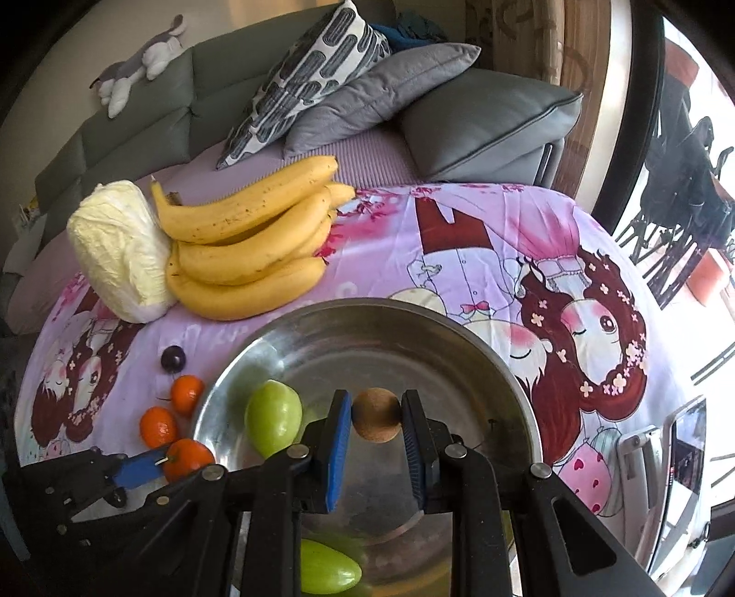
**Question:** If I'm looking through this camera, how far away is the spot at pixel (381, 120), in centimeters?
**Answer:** That's 43.9 cm.

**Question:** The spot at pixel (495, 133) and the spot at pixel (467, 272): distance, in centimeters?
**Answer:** Roughly 25.2 cm in a straight line.

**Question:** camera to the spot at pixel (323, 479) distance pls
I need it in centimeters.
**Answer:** Its depth is about 7.2 cm.

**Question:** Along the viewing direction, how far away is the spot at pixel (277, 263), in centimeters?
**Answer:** 24.1 cm.

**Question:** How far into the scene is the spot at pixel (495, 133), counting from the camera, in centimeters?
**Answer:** The camera is 31.8 cm from the spot at pixel (495, 133).

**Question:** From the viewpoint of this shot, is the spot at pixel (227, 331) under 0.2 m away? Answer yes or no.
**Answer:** no

